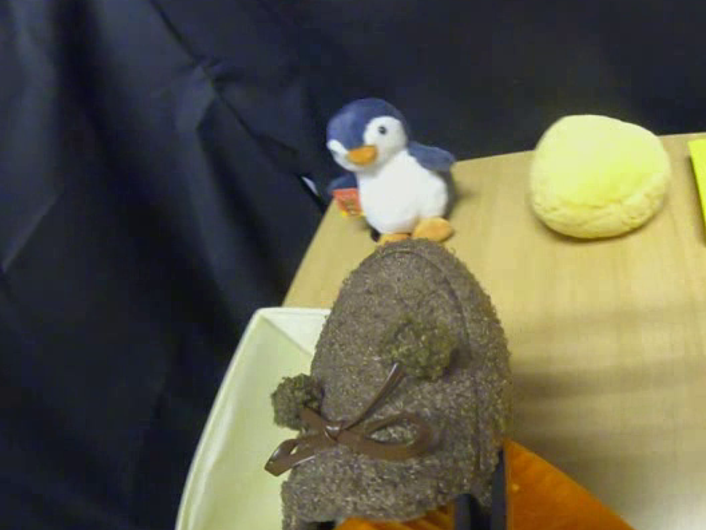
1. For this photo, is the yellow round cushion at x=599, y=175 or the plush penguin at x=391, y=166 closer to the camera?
the yellow round cushion
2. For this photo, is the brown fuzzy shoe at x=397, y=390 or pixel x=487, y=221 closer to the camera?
the brown fuzzy shoe at x=397, y=390
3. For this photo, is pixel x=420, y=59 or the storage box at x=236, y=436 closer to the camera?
the storage box at x=236, y=436
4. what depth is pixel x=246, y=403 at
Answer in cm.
37.1 cm
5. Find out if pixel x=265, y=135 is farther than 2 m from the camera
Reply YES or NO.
NO
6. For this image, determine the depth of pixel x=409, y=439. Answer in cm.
11.2 cm
